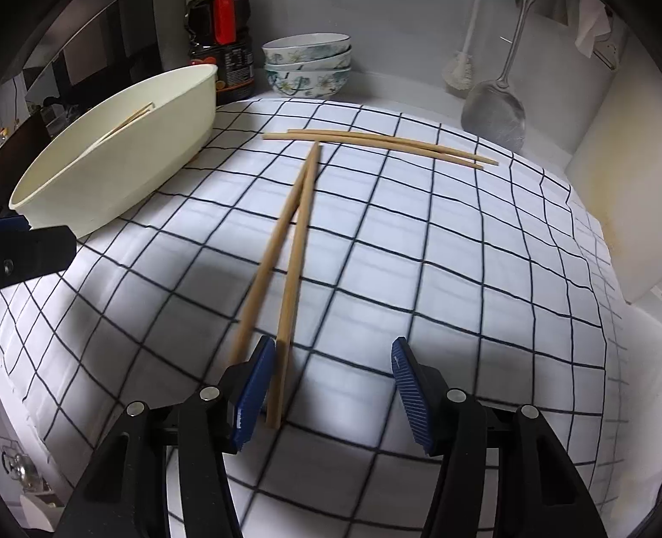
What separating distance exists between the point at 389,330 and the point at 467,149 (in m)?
0.237

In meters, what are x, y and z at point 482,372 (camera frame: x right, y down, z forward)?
(0.088, 0.058, 0.124)

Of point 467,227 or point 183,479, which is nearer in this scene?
point 183,479

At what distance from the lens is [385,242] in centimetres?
17.2

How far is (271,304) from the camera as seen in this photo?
5.57 inches

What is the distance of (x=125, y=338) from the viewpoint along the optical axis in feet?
0.396

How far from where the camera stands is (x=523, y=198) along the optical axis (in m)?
0.221

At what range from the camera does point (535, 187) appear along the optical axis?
0.744 ft

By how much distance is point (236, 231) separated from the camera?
6.74 inches

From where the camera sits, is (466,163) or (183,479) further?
(466,163)

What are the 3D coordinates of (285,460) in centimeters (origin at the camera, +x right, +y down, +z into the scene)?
(-2.1, 8.8, 9.6)

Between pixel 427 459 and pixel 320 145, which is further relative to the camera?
pixel 320 145

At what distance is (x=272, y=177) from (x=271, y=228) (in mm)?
60

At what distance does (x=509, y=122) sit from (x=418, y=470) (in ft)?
1.227

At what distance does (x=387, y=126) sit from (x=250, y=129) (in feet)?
0.504

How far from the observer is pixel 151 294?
0.458 feet

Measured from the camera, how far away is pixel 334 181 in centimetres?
20.6

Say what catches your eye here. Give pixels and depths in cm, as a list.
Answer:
- bowl (132, 164): 14.7 cm
